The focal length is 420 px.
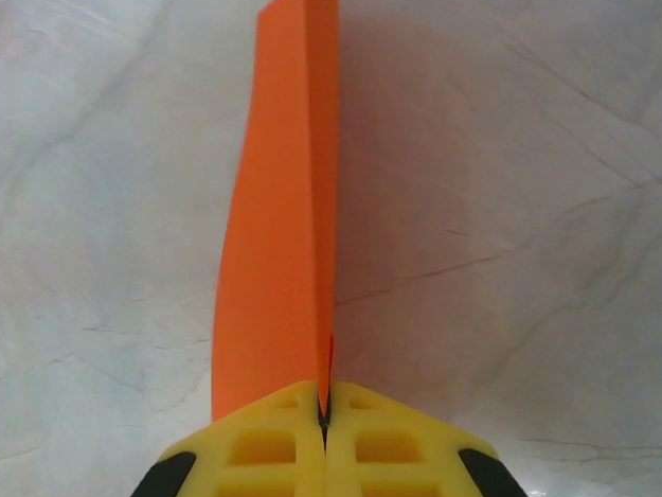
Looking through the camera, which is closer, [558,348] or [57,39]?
[558,348]

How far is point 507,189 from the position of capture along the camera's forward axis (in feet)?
0.364

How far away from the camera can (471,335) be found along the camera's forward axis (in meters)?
0.116

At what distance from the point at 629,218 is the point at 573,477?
6.5 centimetres

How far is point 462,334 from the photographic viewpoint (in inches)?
4.60

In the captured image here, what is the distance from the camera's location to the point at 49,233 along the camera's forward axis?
233mm

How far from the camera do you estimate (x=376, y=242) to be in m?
0.130

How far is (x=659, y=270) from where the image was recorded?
3.73 inches

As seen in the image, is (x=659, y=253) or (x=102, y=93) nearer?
(x=659, y=253)

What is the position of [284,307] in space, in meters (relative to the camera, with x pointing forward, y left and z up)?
(0.148, 0.017, -0.021)

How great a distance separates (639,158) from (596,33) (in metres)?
0.032

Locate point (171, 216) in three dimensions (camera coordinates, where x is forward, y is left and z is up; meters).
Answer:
(0.179, 0.070, 0.014)

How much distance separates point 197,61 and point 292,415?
153 mm

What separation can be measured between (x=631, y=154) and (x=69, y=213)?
247 millimetres

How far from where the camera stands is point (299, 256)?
0.472 feet

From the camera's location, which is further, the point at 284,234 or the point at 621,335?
the point at 284,234

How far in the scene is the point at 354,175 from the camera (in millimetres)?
134

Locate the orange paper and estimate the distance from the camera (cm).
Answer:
[281,205], 14.8 cm
